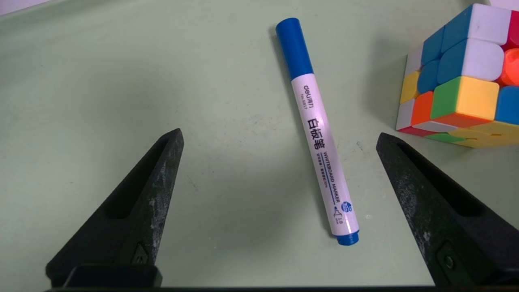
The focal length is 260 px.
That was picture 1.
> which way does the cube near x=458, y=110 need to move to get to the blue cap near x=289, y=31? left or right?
left
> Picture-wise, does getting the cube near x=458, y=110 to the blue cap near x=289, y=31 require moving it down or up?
up
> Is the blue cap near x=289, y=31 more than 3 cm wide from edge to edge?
nope
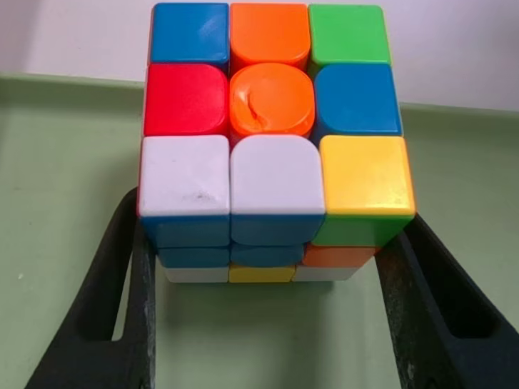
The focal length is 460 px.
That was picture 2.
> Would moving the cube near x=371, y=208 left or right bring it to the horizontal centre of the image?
left
